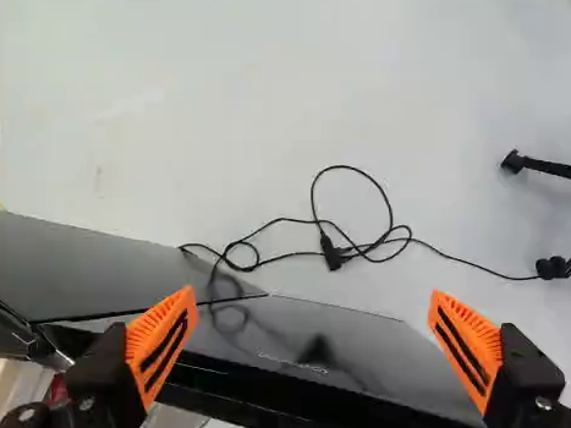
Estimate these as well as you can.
Looking at this photo, what's the depth of point (202, 32) (m)? Answer in JSON. Answer: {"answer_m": 1.40}
Estimate the camera's range to point (3, 81). Measure in m. Answer in JSON. Answer: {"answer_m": 1.63}
Point (289, 413) vs point (43, 212), which is nearer the lens? Answer in JSON. Answer: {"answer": "point (289, 413)"}
Depth of point (117, 67) from the viewer (m)? Answer in JSON. Answer: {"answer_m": 1.46}
If I drew a straight line from point (384, 208) to point (202, 32), how long would it be (m)? Answer in JSON. Answer: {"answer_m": 1.14}
what is distance between point (289, 413) and point (43, 212)
Measure in m. Answer in JSON. Answer: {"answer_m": 1.58}
How far does point (133, 103) sit from point (117, 67) (m)? Answer in JSON. Answer: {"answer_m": 0.22}
in the picture how much farther away point (133, 103) is than point (384, 208)
Measure in m. Answer in JSON. Answer: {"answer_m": 0.37}
